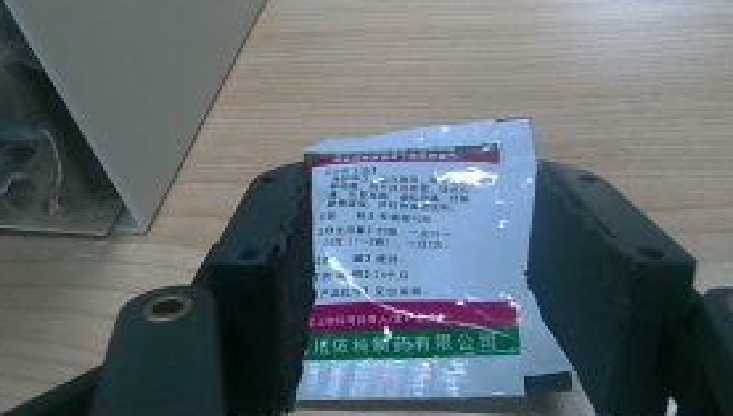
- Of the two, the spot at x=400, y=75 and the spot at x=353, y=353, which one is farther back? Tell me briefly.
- The spot at x=400, y=75 is further.
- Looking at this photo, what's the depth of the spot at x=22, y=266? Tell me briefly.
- It's about 198 millimetres away.
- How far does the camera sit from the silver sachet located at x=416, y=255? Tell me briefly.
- The depth is 152 millimetres.
